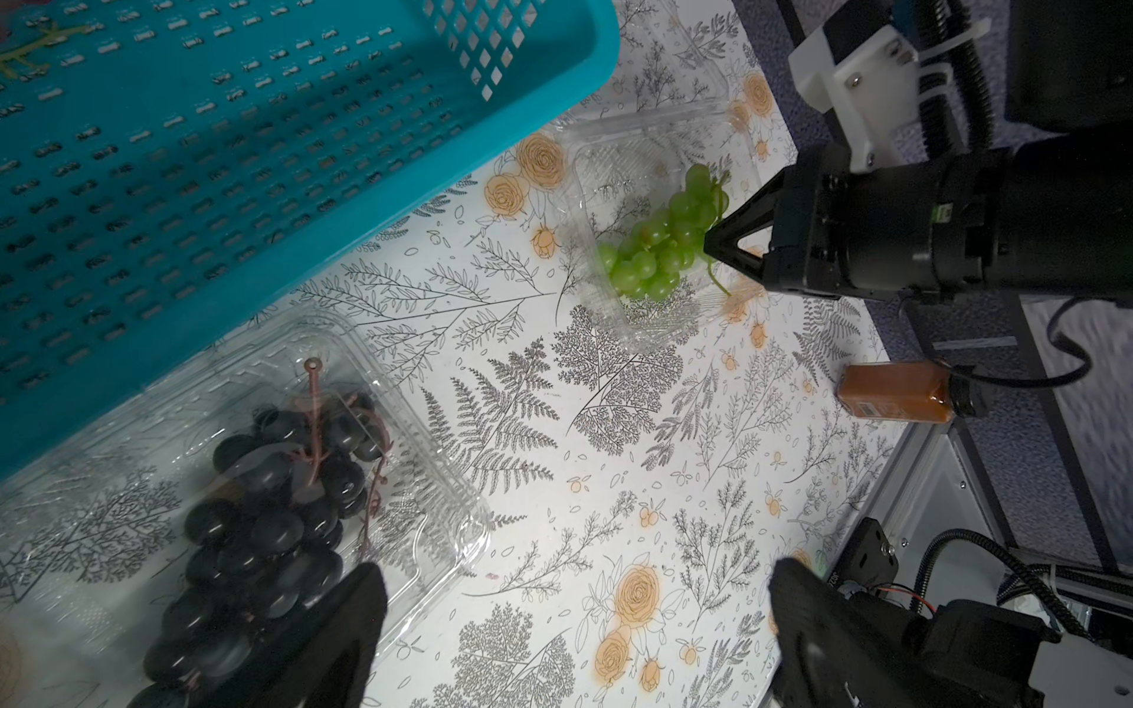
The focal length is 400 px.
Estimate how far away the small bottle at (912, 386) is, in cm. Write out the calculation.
True size ≈ 5.1 cm
Edges: (912, 362), (912, 420)
Size in the image = 420 - 362 = 58 px
Depth = focal length × true size / size in the image = 400 × 5.1 / 58 = 35.2 cm
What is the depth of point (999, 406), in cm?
47.7
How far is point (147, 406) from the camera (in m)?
0.185
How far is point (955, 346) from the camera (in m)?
0.475
